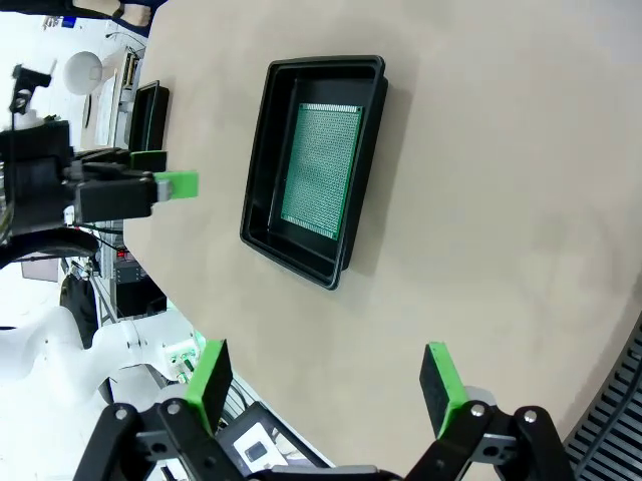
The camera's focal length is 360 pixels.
Q1. Can you tell if the spot at [528, 145] is more than 400 mm away from the camera?
A1. No

Q2. Depth to the spot at [344, 71], please. A rough figure will do.
A2. 279 mm

Q3. what's the real distance the spot at [185, 115] to the spot at [455, 78]
A rough figure will do.
A3. 447 mm

Q4. Quick one: depth of the spot at [515, 27]? A rough figure will do.
A4. 190 mm

Q5. Check: the spot at [429, 48] nearer than 100 mm to camera?
A5. No

Q6. For this image, determine the depth of the spot at [490, 17]. A rough figure will do.
A6. 201 mm

Q7. please estimate depth for the spot at [455, 78]
A rough figure will do.
A7. 229 mm

